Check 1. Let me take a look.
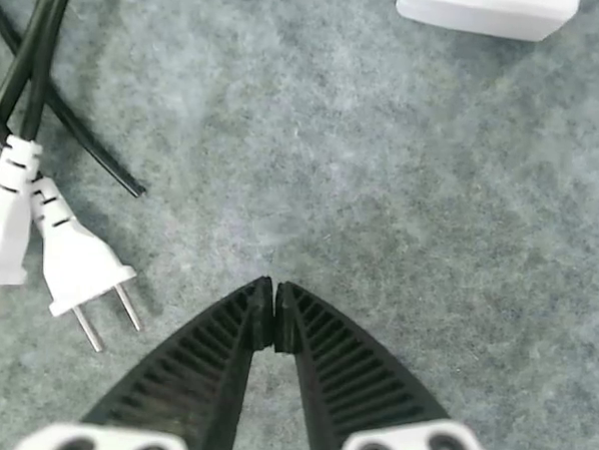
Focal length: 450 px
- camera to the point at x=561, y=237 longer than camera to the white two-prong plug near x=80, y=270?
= yes
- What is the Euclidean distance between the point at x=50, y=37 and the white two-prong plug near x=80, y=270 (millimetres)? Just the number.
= 70
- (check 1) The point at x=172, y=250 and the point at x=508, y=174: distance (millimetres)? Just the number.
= 114
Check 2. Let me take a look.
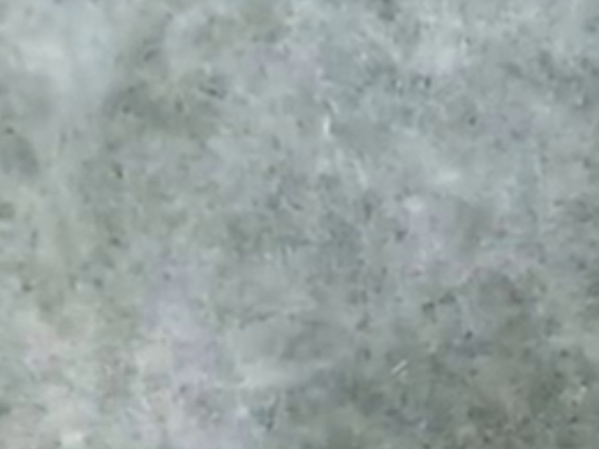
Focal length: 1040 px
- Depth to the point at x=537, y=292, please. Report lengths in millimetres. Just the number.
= 147
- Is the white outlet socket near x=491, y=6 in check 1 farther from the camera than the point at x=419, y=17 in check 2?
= no
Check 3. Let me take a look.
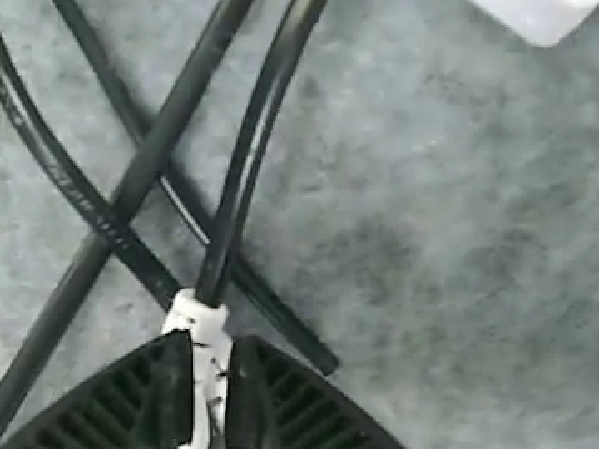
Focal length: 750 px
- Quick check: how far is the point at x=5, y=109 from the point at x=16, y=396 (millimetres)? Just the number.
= 55
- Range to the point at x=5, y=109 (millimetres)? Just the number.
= 121
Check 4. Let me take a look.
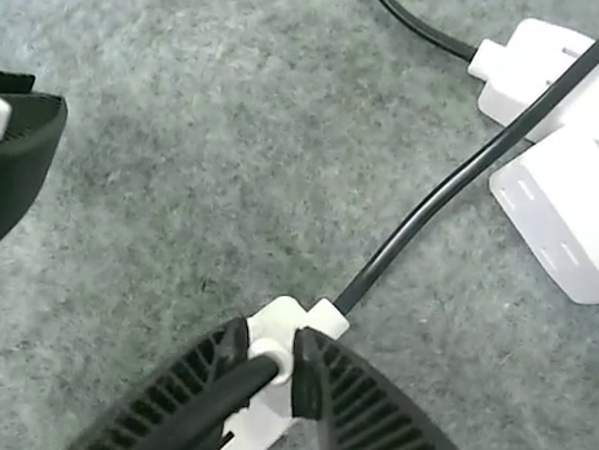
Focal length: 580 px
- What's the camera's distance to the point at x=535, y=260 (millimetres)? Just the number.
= 184
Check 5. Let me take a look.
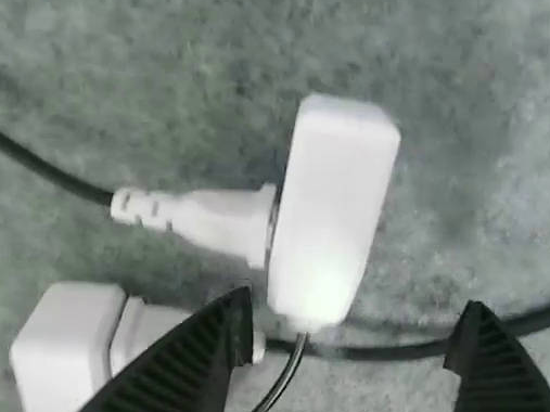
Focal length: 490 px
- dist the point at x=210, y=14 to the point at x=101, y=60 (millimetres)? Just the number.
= 43
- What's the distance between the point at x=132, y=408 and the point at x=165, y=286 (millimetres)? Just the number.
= 125
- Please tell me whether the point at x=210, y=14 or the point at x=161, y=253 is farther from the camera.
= point at x=161, y=253
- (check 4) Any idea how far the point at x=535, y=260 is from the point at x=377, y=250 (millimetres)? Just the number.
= 50
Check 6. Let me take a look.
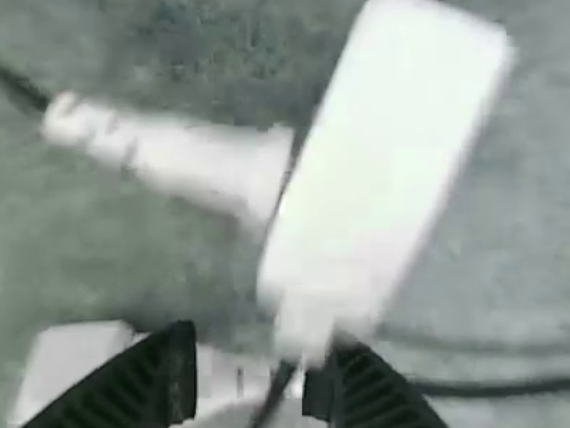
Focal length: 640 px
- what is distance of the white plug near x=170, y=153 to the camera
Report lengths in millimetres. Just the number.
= 115
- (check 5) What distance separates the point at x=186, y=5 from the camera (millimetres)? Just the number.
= 174
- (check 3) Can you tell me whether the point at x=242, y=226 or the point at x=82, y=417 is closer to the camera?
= point at x=82, y=417
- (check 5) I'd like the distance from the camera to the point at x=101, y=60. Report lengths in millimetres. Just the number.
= 182
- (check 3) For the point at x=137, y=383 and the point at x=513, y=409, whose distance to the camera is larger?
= point at x=513, y=409
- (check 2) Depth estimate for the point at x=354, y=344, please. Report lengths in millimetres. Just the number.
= 146
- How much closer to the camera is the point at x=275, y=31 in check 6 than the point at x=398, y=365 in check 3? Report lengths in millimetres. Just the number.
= 28
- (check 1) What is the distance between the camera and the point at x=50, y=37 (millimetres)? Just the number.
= 137
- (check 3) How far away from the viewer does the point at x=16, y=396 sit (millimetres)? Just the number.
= 139
